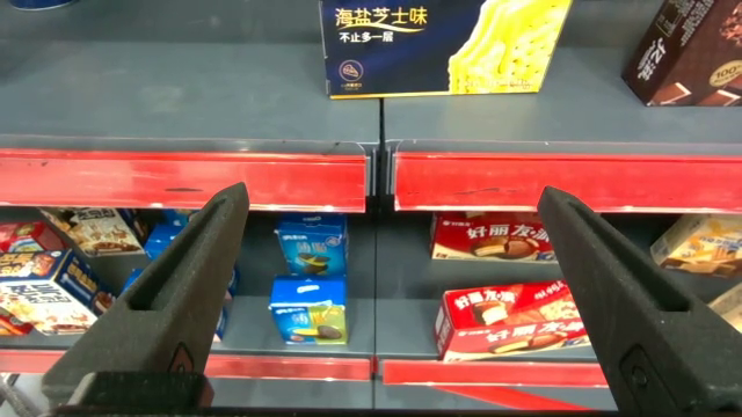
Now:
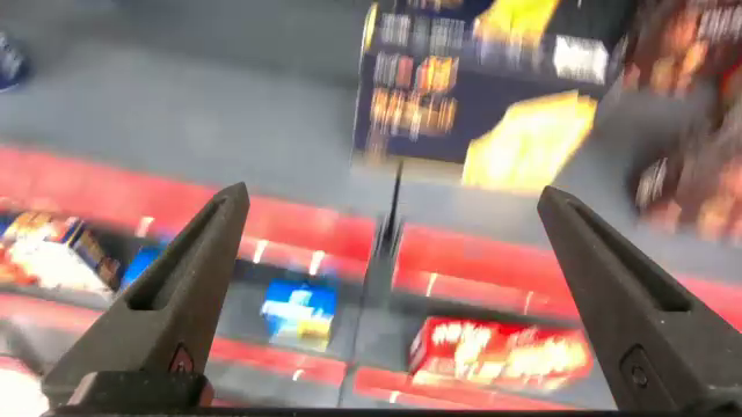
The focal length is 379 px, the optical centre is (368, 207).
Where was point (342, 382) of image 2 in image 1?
[371, 383]
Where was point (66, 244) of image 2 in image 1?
[53, 280]
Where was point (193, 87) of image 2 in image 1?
[153, 68]
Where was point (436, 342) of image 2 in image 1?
[460, 314]
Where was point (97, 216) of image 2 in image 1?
[66, 208]
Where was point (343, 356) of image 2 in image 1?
[365, 350]
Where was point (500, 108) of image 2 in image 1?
[473, 4]
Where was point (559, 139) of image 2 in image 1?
[543, 30]
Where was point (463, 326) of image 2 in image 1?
[483, 294]
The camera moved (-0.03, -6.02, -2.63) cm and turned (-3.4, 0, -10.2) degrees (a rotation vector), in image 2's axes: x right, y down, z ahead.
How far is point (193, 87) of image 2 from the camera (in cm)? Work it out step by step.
In image 1: (153, 68)
Lens distortion: small
Without the rotation = (153, 68) rotated by (3.4, 0, 10.2) degrees = (178, 5)
Parallax in y = 5 - 87 = -82 px
Pixels from centre = 5 - 207 = -202 px
Depth = (focal length × move down - pixels from centre × move ahead) / parallax = (379 × (-6.02) - (-202) × (-2.63)) / (-82) = (-2281.58 - 531.26) / (-82) = -2812.84 / (-82) = 34.3 cm
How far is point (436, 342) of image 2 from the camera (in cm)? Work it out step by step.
In image 1: (460, 314)
Lens distortion: small
Without the rotation = (460, 314) rotated by (3.4, 0, 10.2) degrees = (440, 304)
Parallax in y = 304 - 342 = -38 px
Pixels from centre = 304 - 207 = 97 px
Depth = (focal length × move down - pixels from centre × move ahead) / parallax = (379 × (-6.02) - 97 × (-2.63)) / (-38) = (-2281.58 - (-255.11)) / (-38) = -2026.47 / (-38) = 53.3 cm
